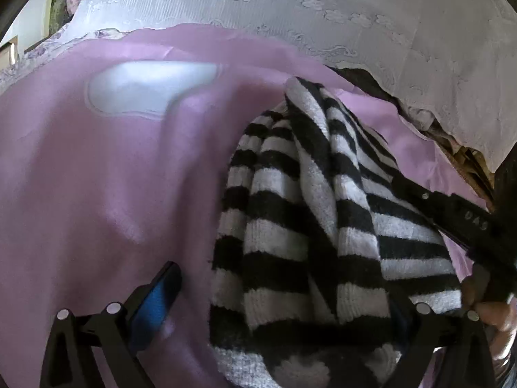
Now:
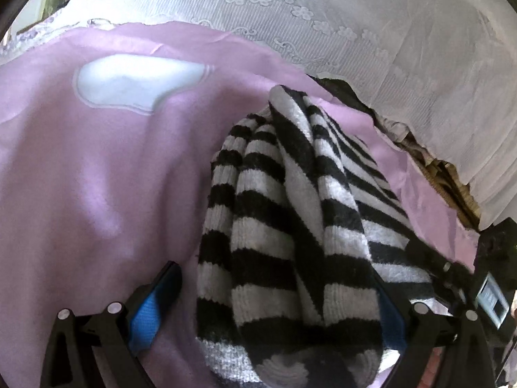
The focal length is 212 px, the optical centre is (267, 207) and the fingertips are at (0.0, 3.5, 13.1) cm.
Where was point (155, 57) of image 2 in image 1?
[167, 61]
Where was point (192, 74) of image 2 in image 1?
[205, 75]
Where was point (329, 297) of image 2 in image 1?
[343, 296]
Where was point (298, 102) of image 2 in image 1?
[314, 95]
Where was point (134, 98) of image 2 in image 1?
[147, 104]
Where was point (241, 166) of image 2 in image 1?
[256, 165]
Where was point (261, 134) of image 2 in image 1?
[277, 130]
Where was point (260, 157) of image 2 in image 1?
[275, 154]
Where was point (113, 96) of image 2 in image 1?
[125, 104]
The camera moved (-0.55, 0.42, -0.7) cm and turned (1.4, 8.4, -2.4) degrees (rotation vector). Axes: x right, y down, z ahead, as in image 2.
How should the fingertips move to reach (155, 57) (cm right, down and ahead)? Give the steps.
Match in image 1: (167, 61)
Lens distortion: too large to triangulate
Estimated depth: about 17.0 cm
Right of the camera: about -12.7 cm
Down from the camera: about -17.1 cm
From the fingertips = (right, down, depth) - fingertips = (-12.7, -17.1, 17.0) - (0.0, 3.5, 13.1) = (-12.7, -20.6, 3.9) cm
Between the fingers? no
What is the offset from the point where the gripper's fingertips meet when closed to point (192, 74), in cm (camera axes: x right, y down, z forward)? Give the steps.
Match in image 1: (205, 75)
Lens distortion: too large to triangulate
Estimated depth: about 18.5 cm
Right of the camera: about -8.1 cm
Down from the camera: about -14.3 cm
From the fingertips = (right, down, depth) - fingertips = (-8.1, -14.3, 18.5) - (0.0, 3.5, 13.1) = (-8.1, -17.8, 5.4) cm
Between the fingers? no
